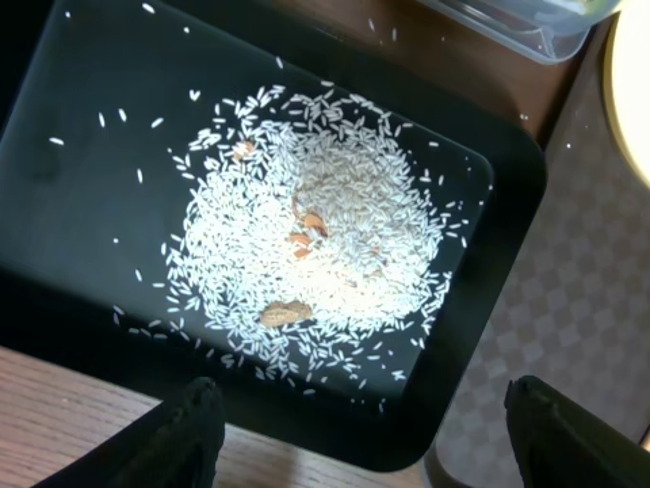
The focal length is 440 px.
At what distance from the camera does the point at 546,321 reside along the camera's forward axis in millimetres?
256

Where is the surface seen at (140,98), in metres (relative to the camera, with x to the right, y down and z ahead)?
(-0.094, -0.075, 0.234)

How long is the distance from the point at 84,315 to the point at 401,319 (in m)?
0.17

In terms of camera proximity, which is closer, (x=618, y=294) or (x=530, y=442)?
(x=530, y=442)

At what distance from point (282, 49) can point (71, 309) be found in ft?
0.58

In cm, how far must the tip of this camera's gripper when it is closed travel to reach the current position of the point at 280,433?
13.9

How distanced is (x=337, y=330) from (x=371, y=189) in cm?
8.1

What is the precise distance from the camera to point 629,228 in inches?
9.94

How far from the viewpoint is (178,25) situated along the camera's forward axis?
0.23 m

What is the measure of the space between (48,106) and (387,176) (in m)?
0.18

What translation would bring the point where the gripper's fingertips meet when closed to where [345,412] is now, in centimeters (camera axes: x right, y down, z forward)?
(0.5, 6.3, 15.9)

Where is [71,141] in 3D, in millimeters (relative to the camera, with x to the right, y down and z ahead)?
(-129, -52, 235)

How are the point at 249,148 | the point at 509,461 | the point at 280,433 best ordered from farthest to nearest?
the point at 509,461, the point at 249,148, the point at 280,433

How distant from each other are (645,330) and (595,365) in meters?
0.04

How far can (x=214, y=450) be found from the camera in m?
0.09

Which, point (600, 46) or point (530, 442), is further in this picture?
point (600, 46)

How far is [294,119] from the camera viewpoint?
23.8 cm

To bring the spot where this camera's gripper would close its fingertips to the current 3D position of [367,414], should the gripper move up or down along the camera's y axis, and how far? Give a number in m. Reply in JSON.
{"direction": "down", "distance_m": 0.066}

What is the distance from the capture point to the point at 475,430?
260 mm

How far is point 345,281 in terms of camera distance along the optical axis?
245 millimetres

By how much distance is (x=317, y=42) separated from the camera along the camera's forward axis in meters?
0.21

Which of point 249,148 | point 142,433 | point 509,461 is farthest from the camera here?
point 509,461

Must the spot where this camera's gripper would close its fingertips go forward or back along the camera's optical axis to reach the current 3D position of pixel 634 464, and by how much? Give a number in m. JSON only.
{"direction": "back", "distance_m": 0.040}

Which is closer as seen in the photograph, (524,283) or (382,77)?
(382,77)

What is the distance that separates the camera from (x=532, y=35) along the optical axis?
23.5 centimetres

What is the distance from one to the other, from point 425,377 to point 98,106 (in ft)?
0.75

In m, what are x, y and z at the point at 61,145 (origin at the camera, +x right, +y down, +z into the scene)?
(-0.133, -0.050, 0.235)
